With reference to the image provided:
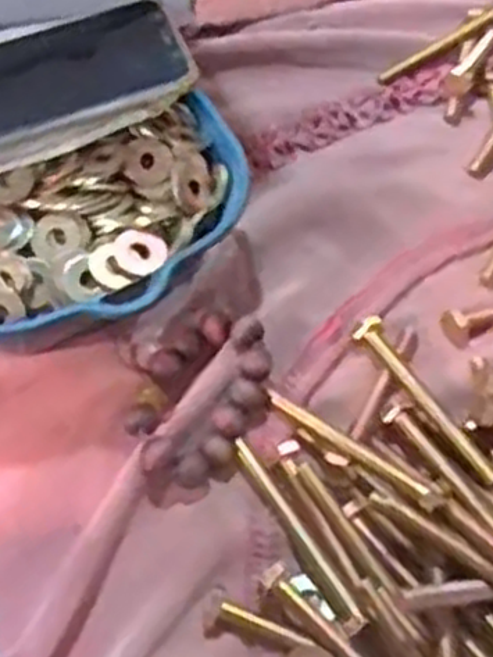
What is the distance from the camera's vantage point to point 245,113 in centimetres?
59.2

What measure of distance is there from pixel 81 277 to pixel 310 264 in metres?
0.144

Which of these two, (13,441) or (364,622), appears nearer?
(364,622)

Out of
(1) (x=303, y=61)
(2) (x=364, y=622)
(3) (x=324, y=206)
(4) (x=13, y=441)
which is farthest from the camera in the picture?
(1) (x=303, y=61)

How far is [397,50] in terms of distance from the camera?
0.644 m

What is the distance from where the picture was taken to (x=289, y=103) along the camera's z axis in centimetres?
60.7

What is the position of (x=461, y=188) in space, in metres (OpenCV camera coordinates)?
(0.129, -0.085, 0.594)

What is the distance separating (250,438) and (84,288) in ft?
0.358

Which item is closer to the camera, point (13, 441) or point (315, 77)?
point (13, 441)

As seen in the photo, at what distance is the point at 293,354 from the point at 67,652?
180mm

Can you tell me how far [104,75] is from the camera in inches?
22.27

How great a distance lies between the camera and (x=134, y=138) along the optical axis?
491 mm

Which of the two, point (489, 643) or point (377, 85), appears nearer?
point (489, 643)

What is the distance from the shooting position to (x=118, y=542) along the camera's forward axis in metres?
0.456

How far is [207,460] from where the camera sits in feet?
1.533

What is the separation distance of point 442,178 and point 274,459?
223 mm

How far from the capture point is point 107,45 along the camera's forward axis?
21.20 inches

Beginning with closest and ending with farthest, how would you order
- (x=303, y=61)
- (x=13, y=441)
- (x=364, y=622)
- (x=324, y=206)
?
(x=364, y=622) → (x=13, y=441) → (x=324, y=206) → (x=303, y=61)

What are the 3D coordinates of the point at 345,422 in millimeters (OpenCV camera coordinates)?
(49, 47, 503)

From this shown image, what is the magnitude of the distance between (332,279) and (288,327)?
0.044m

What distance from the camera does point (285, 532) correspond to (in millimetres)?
462

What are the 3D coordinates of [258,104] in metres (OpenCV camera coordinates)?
(0.008, -0.141, 0.601)

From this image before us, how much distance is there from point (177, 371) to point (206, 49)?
235 millimetres
